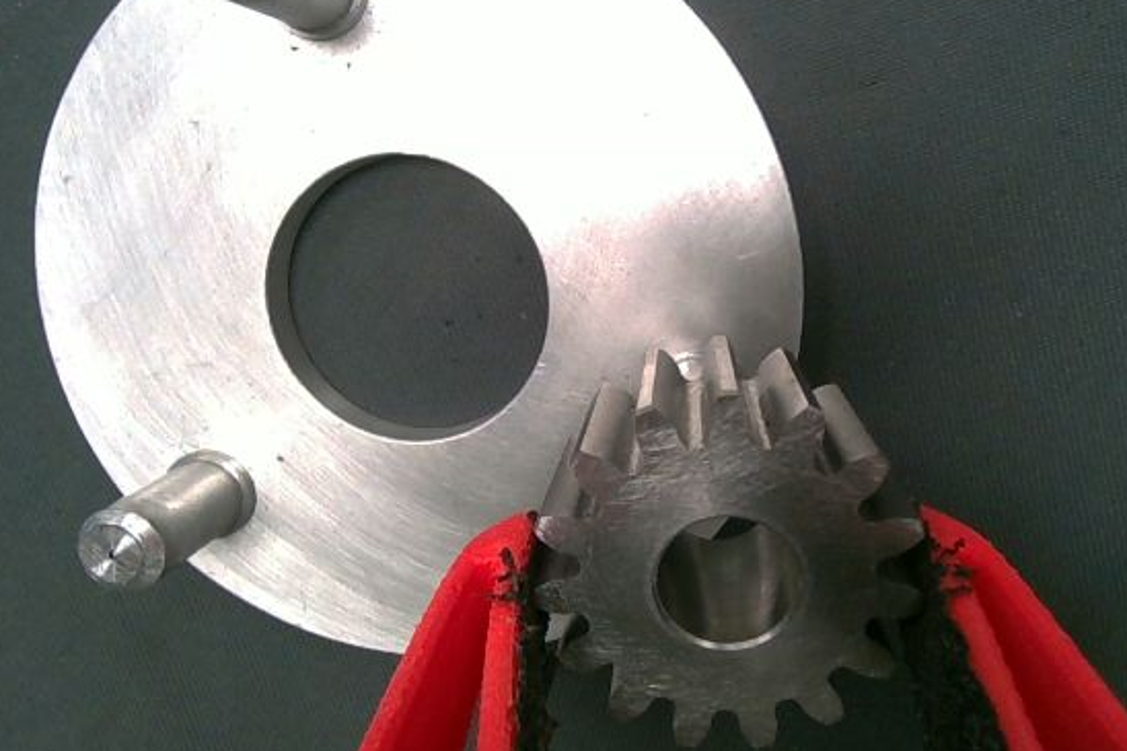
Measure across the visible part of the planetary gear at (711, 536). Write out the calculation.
True span ~ 3.9 cm
Edges: (571, 471), (894, 622)
Apparent span = sqrt((894 - 571)**2 + (622 - 471)**2) = 357 px
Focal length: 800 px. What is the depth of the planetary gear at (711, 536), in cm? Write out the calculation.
Depth = focal length * true span / apparent span = 800 * 3.9 / 357 = 8.7 cm
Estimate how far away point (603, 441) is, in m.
0.084
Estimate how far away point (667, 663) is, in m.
0.085
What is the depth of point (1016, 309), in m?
0.141
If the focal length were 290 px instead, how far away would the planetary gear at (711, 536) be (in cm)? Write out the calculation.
Depth = focal length * true span / apparent span = 290 * 3.9 / 357 = 3.2 cm
